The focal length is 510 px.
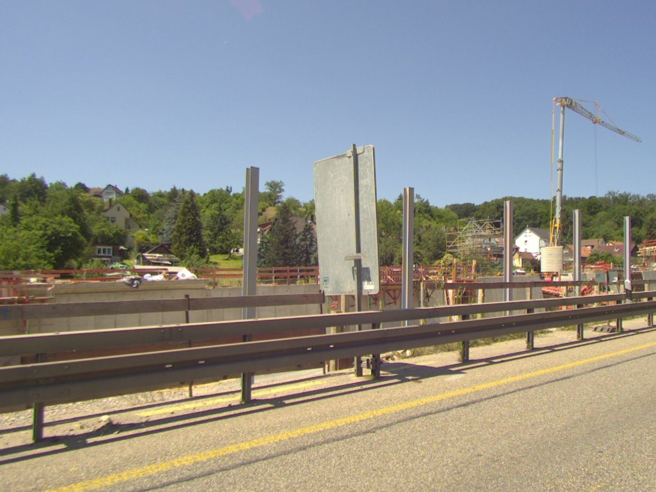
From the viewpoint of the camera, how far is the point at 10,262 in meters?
55.7

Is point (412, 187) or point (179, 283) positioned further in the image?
point (179, 283)

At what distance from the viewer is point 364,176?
7.23m

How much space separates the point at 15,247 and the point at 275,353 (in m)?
39.8

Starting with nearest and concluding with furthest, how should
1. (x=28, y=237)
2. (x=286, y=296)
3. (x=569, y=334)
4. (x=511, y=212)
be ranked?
(x=286, y=296), (x=569, y=334), (x=511, y=212), (x=28, y=237)

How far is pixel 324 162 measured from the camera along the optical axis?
7.81 metres

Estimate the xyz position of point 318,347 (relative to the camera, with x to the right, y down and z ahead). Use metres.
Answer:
(-0.61, 7.04, 36.57)

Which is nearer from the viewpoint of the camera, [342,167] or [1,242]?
[342,167]

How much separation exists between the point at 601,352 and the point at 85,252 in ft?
255

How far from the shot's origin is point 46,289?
27597 mm

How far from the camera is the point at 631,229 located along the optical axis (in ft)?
76.4

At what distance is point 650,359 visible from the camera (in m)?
7.98

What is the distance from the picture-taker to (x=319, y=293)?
23.8ft

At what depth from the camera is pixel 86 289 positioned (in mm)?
29044

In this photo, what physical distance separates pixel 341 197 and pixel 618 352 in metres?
5.58

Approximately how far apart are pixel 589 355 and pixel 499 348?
1.55 m

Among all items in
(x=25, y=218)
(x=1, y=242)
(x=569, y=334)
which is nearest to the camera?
(x=569, y=334)

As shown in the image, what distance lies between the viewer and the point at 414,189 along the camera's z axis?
47.3 feet

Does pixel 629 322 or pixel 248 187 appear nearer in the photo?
pixel 248 187

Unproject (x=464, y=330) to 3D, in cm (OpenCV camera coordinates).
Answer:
(212, 125, 771)

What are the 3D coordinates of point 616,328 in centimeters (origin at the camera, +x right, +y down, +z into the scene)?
(692, 190, 1167)

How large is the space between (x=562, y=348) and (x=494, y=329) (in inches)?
84.0

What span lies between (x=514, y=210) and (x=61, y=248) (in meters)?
66.0
